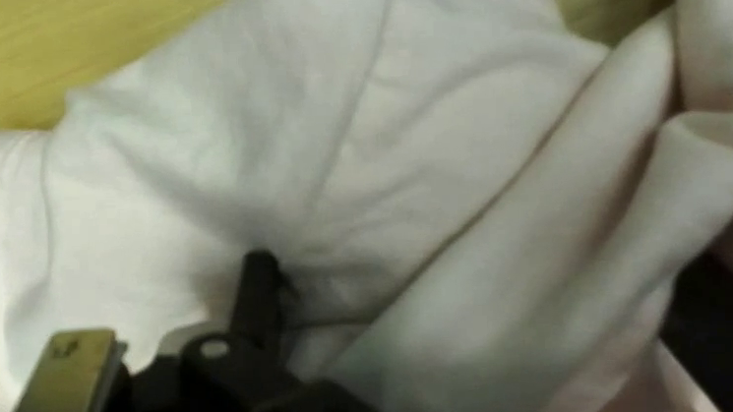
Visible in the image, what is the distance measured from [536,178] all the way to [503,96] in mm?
20

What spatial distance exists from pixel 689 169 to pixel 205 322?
10.5 cm

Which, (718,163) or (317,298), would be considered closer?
(718,163)

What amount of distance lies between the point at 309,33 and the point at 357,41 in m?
0.01

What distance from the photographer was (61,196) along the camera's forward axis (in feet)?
0.55

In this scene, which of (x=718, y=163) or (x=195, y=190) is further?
(x=195, y=190)

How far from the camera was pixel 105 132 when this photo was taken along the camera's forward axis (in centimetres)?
16.6

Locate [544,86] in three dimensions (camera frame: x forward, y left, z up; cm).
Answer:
(15.8, -3.9, 2.6)

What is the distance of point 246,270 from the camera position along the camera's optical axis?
0.465ft

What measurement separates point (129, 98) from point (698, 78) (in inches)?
4.95

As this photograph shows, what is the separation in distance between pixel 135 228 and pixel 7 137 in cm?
5.6

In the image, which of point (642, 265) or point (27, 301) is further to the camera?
point (27, 301)

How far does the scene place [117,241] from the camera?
0.17 meters

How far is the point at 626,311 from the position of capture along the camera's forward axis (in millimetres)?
137

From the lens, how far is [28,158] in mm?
185

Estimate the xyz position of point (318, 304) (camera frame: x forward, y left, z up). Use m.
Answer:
(0.163, 0.011, -0.022)

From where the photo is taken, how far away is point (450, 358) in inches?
5.71

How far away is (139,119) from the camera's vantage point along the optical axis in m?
0.17

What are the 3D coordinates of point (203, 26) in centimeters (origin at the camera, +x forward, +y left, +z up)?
(16.7, 3.8, 4.2)

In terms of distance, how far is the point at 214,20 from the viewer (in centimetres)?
16.6

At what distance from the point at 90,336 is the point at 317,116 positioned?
6.8cm
